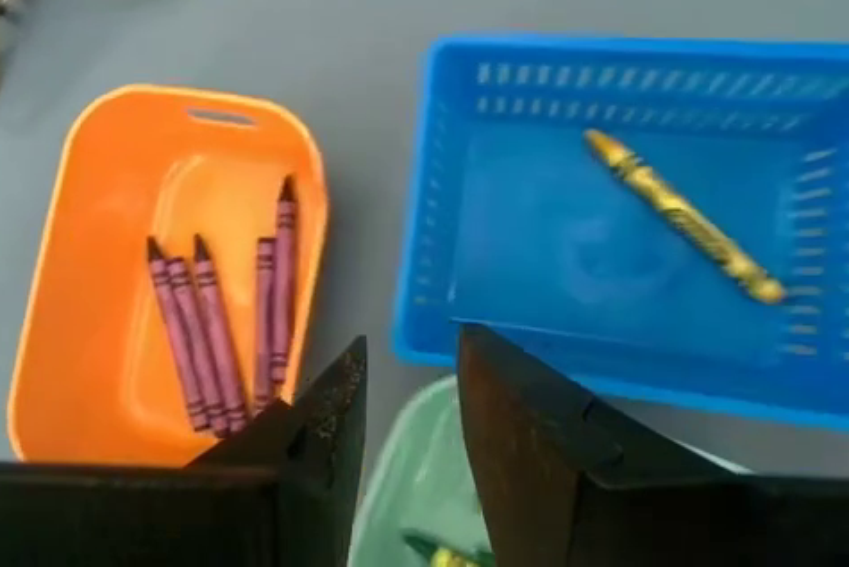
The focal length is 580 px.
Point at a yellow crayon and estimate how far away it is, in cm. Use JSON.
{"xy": [633, 172], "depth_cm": 22.7}
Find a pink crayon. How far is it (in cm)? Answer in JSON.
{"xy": [156, 260], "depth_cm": 26.6}
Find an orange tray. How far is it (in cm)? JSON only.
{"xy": [181, 154], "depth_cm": 26.5}
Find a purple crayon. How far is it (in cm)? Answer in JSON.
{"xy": [204, 265], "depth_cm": 26.1}
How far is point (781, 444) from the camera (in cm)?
21.5
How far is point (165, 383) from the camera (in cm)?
26.6
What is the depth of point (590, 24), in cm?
24.4
